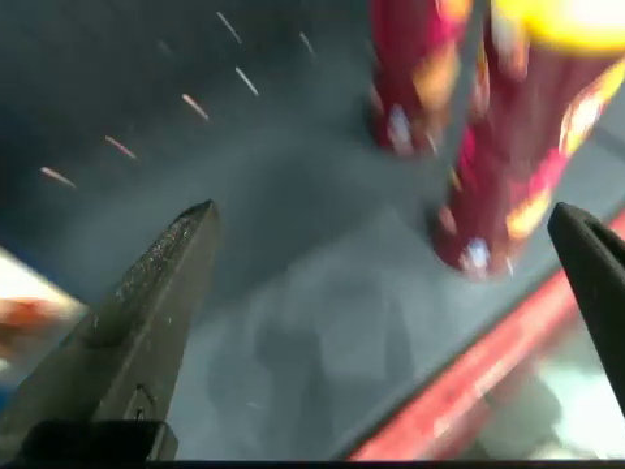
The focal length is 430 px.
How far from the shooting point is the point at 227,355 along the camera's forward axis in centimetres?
30.3

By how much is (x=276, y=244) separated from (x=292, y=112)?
0.152 m

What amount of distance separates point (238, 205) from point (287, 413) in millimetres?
177

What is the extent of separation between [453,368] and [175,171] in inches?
11.55

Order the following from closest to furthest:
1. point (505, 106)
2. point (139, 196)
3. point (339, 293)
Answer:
point (505, 106), point (339, 293), point (139, 196)

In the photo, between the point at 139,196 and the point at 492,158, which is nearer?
the point at 492,158

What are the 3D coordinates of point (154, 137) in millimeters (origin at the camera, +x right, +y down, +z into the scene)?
(-135, -83, 382)

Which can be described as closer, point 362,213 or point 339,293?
point 339,293

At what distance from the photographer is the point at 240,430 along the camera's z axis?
0.274 meters

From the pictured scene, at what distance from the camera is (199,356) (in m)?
0.305

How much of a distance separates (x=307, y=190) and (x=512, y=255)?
175 millimetres

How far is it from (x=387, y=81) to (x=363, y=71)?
5.41 inches

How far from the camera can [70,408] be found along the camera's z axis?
0.068 m

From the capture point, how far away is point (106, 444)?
0.064 meters

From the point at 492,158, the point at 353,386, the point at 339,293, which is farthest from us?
the point at 339,293

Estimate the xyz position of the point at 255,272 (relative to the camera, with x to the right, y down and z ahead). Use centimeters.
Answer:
(-4.2, 3.0, 33.6)

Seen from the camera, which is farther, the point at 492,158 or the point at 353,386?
the point at 353,386

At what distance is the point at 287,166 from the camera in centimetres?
39.1

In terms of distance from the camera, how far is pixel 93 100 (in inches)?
13.21

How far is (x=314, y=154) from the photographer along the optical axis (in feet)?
1.296

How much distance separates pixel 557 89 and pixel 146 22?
0.932 ft

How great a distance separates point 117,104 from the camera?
34.8 centimetres

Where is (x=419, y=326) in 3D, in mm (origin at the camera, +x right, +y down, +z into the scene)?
(77, 65, 296)
